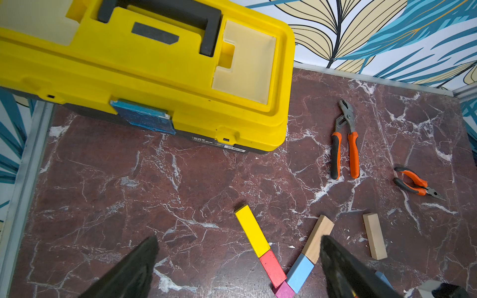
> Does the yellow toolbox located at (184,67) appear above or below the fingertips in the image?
In the image, the yellow toolbox located at (184,67) is above the fingertips.
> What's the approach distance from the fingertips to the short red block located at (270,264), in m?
Counting only the direction the gripper points, the short red block located at (270,264) is ahead of the jaw tips by 0.131m.
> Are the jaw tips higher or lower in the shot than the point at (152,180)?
In the shot, the jaw tips appear lower than the point at (152,180).
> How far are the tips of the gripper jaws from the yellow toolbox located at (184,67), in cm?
The distance from the fingertips to the yellow toolbox located at (184,67) is 17.4cm.
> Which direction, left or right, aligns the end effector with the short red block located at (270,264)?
To center on the short red block located at (270,264), the arm must translate right.
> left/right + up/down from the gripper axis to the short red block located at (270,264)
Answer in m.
The alignment correction needed for the short red block located at (270,264) in the end effector's frame is 0.063m to the right and 0.245m down.
